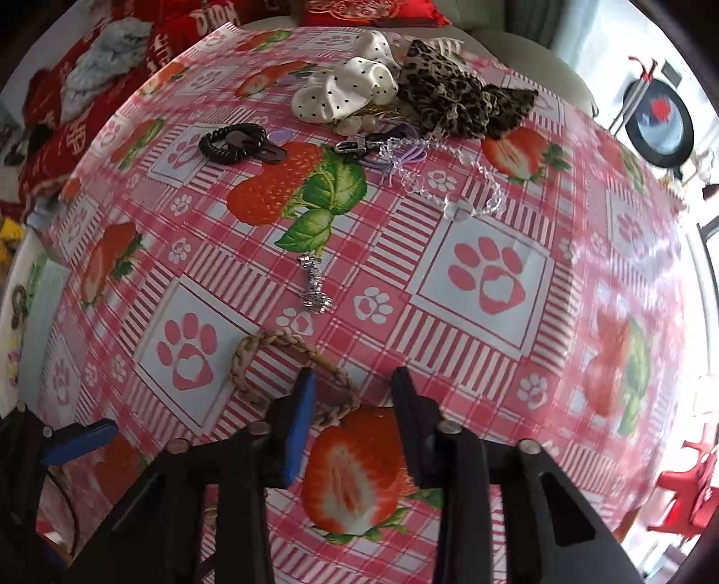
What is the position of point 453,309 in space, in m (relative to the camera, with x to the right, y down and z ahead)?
(0.051, 0.001, 0.133)

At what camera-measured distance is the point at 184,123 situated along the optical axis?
20.0 cm

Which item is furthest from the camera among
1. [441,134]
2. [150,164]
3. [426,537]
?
[150,164]

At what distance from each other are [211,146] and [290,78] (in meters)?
0.121

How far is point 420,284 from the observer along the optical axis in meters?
0.138

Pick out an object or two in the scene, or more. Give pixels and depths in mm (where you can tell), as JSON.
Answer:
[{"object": "brown clip", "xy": [234, 142], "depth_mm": 167}, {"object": "leopard scrunchie", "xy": [459, 103], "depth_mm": 133}, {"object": "white dotted scrunchie", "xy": [346, 90], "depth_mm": 148}, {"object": "strawberry tablecloth", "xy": [472, 360], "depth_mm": 126}, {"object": "silver charm", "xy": [315, 288], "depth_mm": 140}, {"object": "clear bead chain", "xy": [450, 180]}]

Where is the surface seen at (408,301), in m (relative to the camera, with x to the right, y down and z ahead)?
(0.028, -0.003, 0.136)

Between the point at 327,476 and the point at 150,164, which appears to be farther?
the point at 150,164

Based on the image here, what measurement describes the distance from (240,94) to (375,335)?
10.74 inches

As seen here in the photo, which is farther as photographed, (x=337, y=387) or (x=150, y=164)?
(x=150, y=164)

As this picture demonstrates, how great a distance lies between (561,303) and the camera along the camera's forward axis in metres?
0.129

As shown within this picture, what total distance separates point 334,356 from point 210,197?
0.453 ft

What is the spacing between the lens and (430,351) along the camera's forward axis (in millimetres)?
129

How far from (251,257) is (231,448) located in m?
0.109

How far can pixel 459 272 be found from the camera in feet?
0.454

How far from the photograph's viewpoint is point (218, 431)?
0.124m

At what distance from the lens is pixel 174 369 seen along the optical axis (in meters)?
0.134

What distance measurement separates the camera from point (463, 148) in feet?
0.532
